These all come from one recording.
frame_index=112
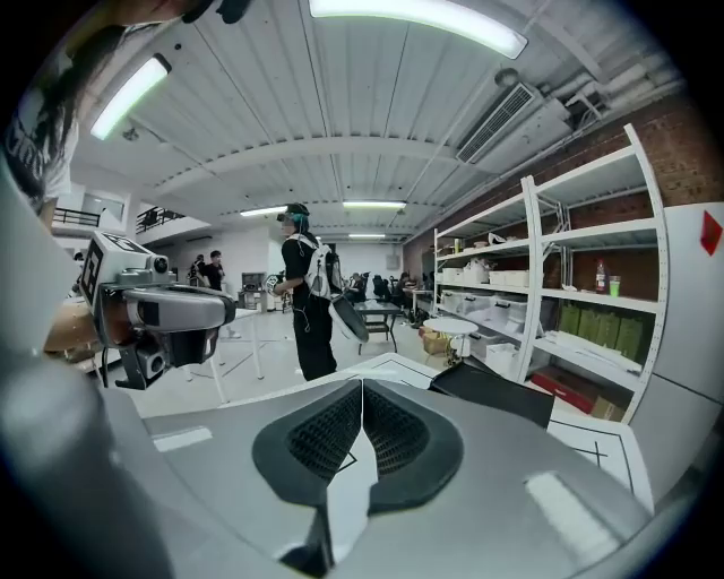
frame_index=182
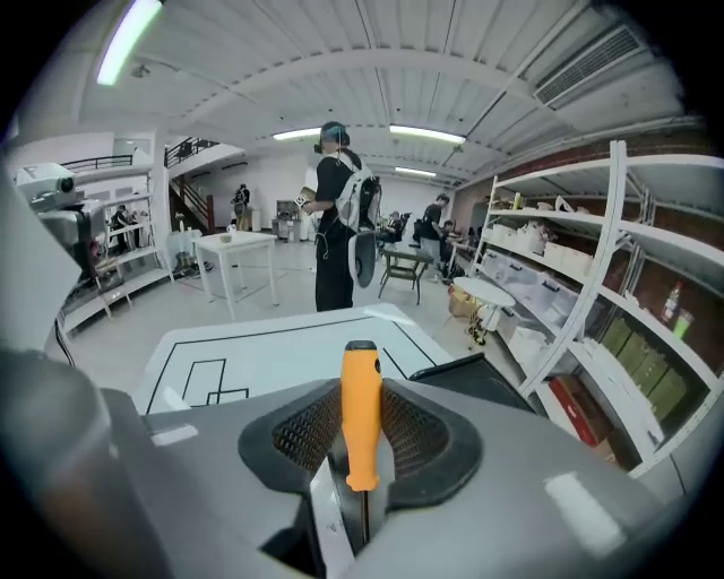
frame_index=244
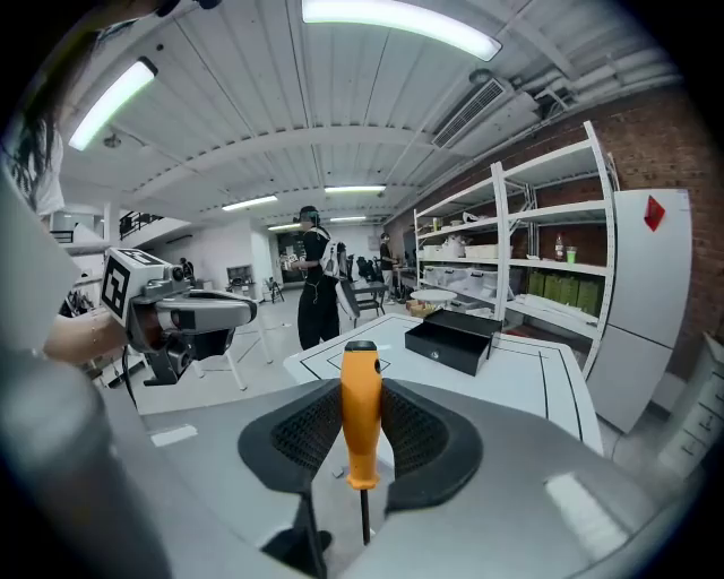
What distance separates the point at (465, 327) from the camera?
In this image, the depth of the point at (465, 327) is roughly 0.50 m.

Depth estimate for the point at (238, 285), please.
The camera is separated from the point at (238, 285) by 4.70 m.

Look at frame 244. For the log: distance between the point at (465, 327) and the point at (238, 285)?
In the real scene, the point at (465, 327) and the point at (238, 285) are separated by 5.92 m, point to point.

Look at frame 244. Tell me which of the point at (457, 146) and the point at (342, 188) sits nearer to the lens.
The point at (457, 146) and the point at (342, 188) differ in depth, and the closer of them is the point at (457, 146).

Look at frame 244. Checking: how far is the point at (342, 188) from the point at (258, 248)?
The Euclidean distance from the point at (342, 188) to the point at (258, 248) measures 3.66 m.

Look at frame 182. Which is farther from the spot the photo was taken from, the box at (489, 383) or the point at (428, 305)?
Ranking the box at (489, 383) and the point at (428, 305) by depth, the farther comes out as the point at (428, 305).

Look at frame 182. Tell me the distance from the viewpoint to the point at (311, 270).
Looking through the camera, the point at (311, 270) is about 2.97 m away.

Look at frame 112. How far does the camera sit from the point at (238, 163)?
The camera is separated from the point at (238, 163) by 1.78 m.

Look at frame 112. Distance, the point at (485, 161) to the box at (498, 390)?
The straight-line distance between the point at (485, 161) and the box at (498, 390) is 2.66 m.

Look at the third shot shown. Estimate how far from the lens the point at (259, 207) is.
From where the picture was taken, the point at (259, 207) is about 4.20 m away.

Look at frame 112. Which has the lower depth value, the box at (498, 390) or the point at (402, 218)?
Looking at the box at (498, 390) and the point at (402, 218), what sits nearer the lens is the box at (498, 390).

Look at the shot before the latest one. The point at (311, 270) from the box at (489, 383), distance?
A string stretched from the point at (311, 270) to the box at (489, 383) would measure 3.02 m.

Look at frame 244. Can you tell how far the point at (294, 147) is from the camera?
The point at (294, 147) appears at a camera distance of 2.09 m.

